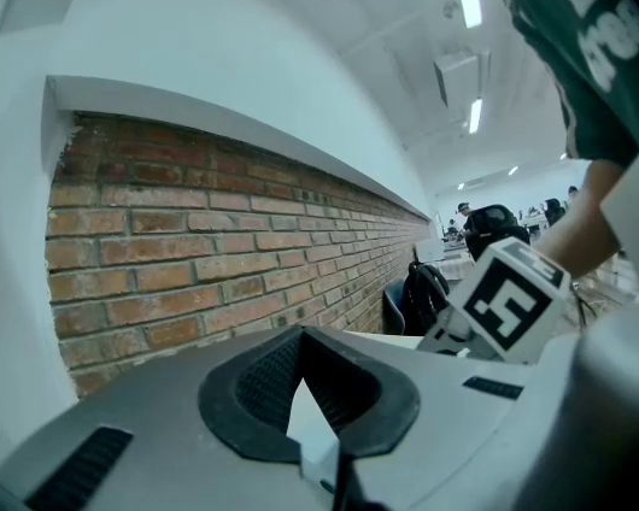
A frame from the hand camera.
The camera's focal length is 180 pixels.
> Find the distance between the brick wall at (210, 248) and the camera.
I'd say 384 mm.
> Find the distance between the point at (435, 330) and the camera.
I'd say 172 mm.
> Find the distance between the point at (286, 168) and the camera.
I'd say 636 mm.
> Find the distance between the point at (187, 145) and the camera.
I'd say 350 mm.
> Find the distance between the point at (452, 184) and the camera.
I'd say 3969 mm.
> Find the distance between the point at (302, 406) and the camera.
I'd say 342 mm.
